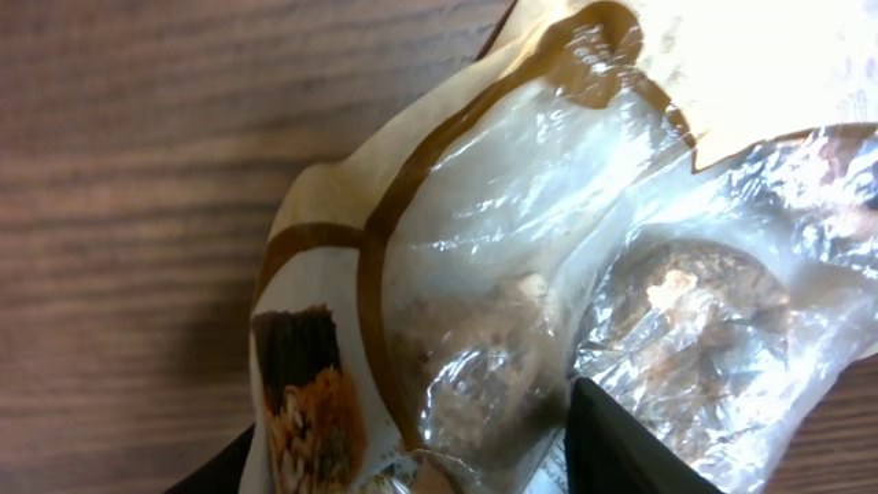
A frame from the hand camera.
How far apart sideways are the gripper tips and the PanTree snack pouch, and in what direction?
Right by 0.016 meters
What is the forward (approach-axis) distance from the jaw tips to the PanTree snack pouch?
0.013 meters
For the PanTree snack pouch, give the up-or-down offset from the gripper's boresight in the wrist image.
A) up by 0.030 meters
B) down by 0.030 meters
A
